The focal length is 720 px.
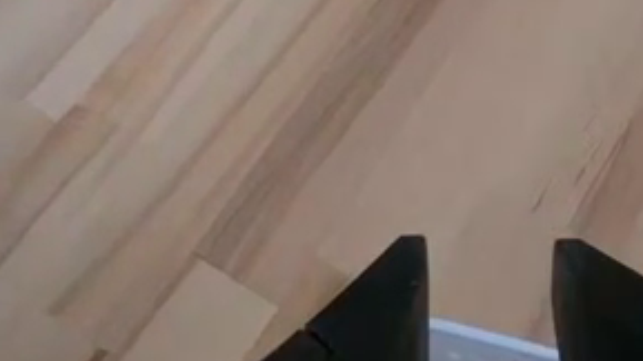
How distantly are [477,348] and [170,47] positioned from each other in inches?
8.82

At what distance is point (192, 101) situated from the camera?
350 millimetres

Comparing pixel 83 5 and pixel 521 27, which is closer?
pixel 521 27

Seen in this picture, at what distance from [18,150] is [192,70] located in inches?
3.35

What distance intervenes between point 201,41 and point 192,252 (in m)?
0.108

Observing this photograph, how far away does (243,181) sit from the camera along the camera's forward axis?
13.01 inches

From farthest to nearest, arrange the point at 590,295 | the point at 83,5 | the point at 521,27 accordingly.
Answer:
the point at 83,5 > the point at 521,27 > the point at 590,295

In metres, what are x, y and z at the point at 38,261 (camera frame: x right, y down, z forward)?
(-0.118, 0.034, 0.327)

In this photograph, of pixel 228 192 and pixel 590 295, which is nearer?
pixel 590 295

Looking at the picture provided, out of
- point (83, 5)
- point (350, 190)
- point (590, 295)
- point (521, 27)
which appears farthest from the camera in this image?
point (83, 5)

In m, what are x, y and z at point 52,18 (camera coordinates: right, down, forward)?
(-0.132, -0.081, 0.377)

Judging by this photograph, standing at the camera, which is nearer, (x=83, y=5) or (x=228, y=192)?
(x=228, y=192)

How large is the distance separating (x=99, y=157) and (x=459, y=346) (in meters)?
0.200

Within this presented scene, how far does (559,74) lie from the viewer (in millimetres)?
333

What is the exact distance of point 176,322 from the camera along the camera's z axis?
0.309 m

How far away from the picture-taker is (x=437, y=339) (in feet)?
0.707

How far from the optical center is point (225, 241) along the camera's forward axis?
1.051 ft

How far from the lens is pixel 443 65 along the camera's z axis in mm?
343

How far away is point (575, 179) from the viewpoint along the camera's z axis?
1.024ft

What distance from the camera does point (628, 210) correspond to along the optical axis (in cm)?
30.3

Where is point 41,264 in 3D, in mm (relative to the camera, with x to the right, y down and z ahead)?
(-117, 35, 326)

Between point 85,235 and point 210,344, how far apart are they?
0.075 metres

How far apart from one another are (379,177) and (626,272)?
0.236 meters
